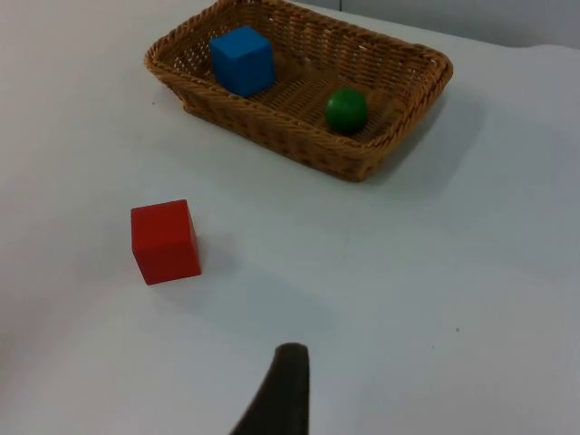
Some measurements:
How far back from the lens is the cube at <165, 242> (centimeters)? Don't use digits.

forty-three centimetres

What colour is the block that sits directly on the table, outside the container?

That block is red.

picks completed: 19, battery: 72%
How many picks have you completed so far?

19 picks

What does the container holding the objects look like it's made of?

It looks like it's made of woven wicker or a similar material.

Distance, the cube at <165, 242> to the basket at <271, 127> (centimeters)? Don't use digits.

sixteen centimetres

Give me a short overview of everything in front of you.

A brown woven basket sits on a white surface, holding a blue block and a round green object. A red block rests on the surface outside it, and a dark, blurry shape, probably part of my gripper, shows at the bottom edge.

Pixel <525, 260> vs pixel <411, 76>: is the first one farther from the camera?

no

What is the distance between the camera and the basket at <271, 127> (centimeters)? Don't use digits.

fifty-three centimetres

